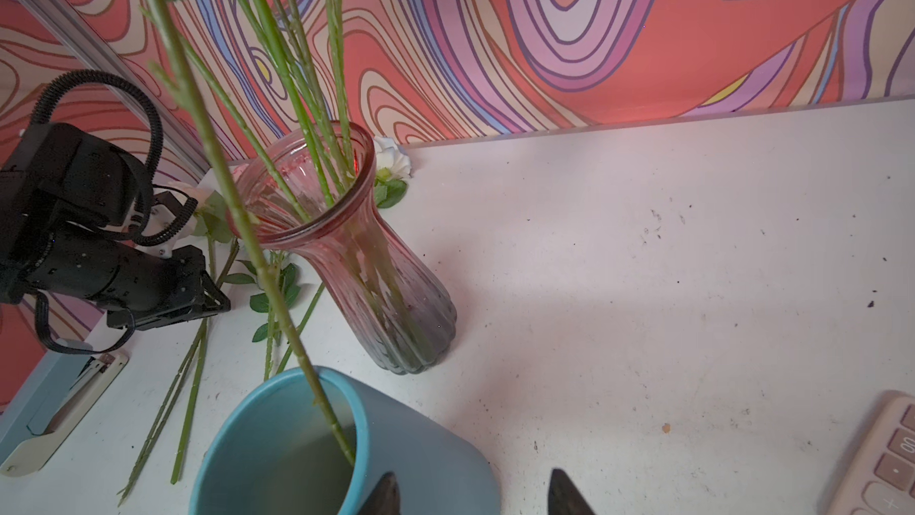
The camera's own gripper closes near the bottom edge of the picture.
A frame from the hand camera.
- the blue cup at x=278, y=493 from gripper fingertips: 11 centimetres
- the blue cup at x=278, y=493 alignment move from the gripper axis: 9 centimetres left, 6 centimetres down
